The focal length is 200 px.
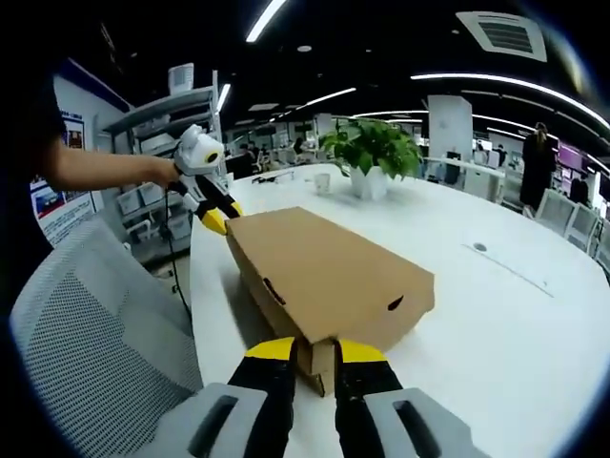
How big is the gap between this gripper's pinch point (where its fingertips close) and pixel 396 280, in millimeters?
72

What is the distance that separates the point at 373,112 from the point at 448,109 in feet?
7.634

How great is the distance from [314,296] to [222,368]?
17.1 centimetres

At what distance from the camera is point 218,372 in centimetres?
19.2

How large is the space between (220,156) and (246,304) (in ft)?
0.854

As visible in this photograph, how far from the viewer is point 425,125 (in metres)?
4.415

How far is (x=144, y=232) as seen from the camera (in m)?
1.554

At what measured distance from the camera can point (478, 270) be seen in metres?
0.306

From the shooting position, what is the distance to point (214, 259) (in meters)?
0.433

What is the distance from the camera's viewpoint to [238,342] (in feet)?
0.773

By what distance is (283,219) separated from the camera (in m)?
0.289

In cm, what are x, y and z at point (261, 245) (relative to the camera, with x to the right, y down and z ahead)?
(-5.7, 0.0, 21.4)

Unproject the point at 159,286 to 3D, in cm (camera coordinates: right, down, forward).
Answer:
(-25.7, 6.9, 25.9)

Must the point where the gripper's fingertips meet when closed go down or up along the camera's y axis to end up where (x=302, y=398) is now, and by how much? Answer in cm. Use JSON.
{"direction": "down", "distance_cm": 10.5}

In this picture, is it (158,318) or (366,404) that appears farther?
(158,318)

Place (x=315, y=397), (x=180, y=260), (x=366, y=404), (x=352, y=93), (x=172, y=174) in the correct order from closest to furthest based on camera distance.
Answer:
(x=366, y=404) → (x=315, y=397) → (x=172, y=174) → (x=180, y=260) → (x=352, y=93)

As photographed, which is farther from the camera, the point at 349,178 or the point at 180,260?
the point at 180,260

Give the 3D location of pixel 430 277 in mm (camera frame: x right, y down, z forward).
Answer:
(113, 31, 172)

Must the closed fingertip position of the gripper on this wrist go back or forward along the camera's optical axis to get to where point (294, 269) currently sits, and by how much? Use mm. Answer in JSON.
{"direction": "forward", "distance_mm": 45}

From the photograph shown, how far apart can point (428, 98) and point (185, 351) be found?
6384 millimetres

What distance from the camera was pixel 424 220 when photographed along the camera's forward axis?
1.720ft

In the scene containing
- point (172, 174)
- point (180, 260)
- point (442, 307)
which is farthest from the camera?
point (180, 260)

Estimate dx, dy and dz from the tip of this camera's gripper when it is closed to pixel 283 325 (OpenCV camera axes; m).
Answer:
(-0.034, 0.006, 0.016)

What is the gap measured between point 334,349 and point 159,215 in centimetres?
337.9

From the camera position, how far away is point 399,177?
1.083 metres

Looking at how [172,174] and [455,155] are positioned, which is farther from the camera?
[455,155]

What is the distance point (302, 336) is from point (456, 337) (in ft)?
0.737
